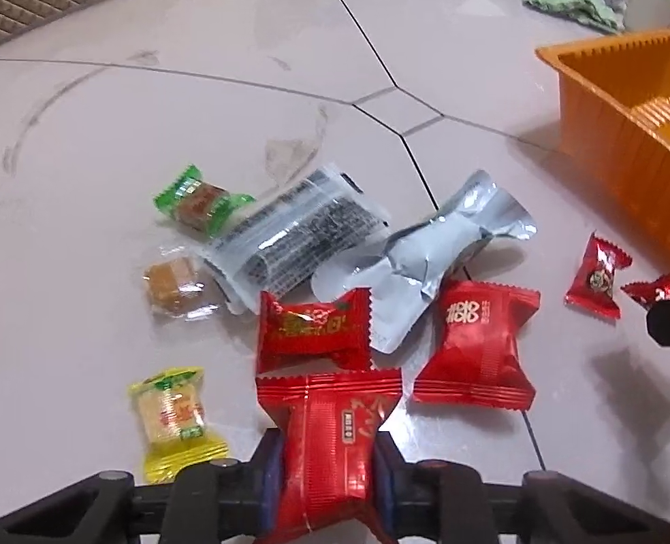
Input: Range to point (220, 241) in m?
Output: Approx. 0.220m.
Input: Could you check if point (533, 179) is closer to the camera than 0.66m? Write 1 for yes and 0 for no.
Output: 1
Input: What's the distance to point (668, 335) from the camera position in m?
Output: Approx. 0.171m.
Input: How far from point (668, 335) is point (190, 37) in m?
Output: Approx. 0.407m.
Input: Please give distance of point (650, 406) from point (254, 341). I need it in m.
Output: Approx. 0.191m.
Input: What is the depth value of point (38, 440) in m?
Output: Approx. 0.175m.
Input: Which is at less depth: point (190, 37) or point (254, 341)?
Output: Point (254, 341).
